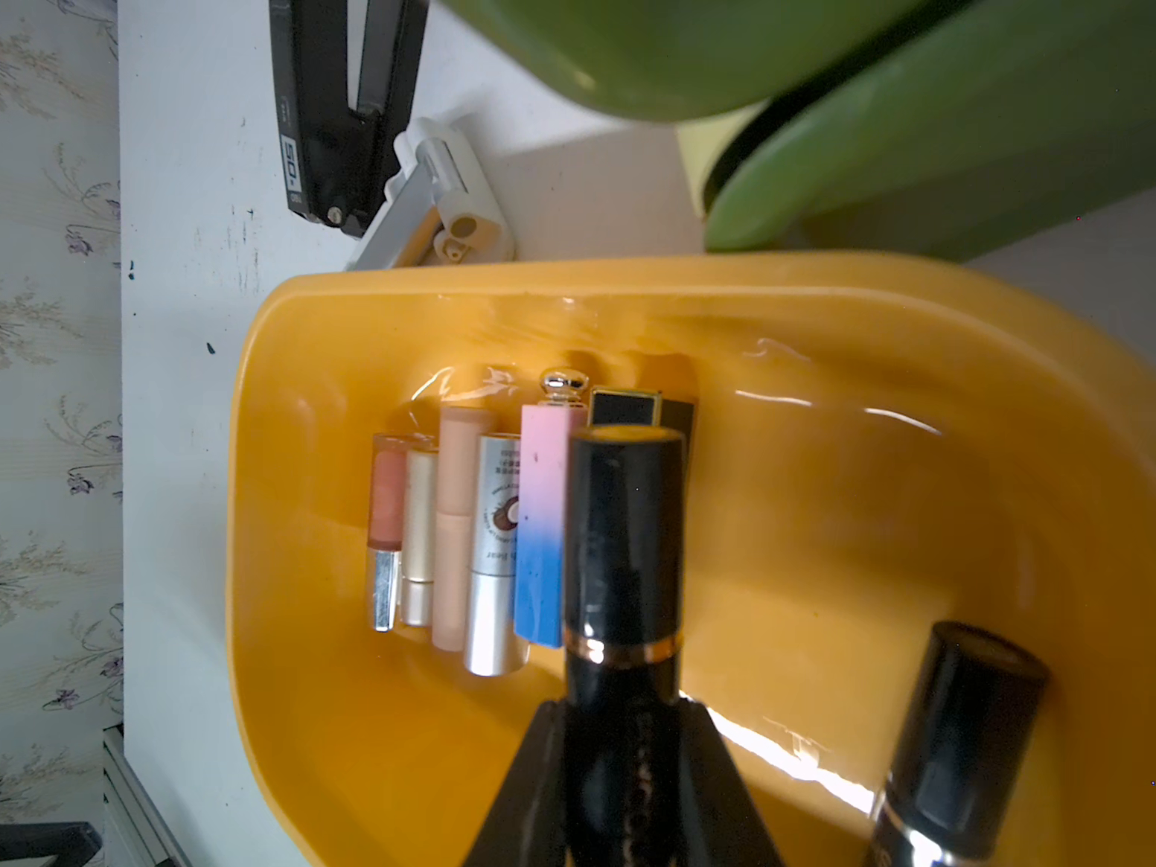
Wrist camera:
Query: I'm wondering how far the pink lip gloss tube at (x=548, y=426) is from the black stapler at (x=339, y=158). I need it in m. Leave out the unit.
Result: 0.153
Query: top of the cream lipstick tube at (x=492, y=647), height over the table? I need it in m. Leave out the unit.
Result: 0.025
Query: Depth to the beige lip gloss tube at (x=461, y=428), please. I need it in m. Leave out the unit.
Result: 0.175
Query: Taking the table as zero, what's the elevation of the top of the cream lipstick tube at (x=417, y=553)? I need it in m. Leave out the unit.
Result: 0.021
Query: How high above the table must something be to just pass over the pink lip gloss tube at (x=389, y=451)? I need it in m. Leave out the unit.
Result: 0.022
